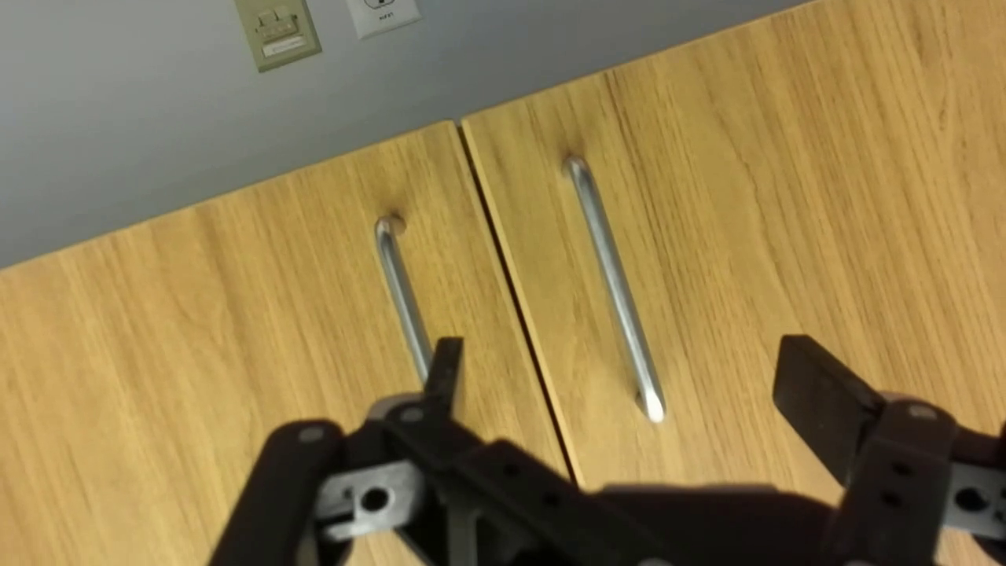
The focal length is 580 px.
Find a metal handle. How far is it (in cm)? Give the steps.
Position in the image: (651, 395)
Endpoints: (575, 156), (658, 422)
Span in the image = √((658 - 575)² + (422 - 156)²) = 279 px
Real span ≈ 10.8 cm
Depth = focal length × real span / span in the image = 580 × 10.8 / 279 = 22.5 cm
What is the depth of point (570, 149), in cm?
24.8
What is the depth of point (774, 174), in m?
0.243
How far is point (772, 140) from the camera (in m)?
0.243
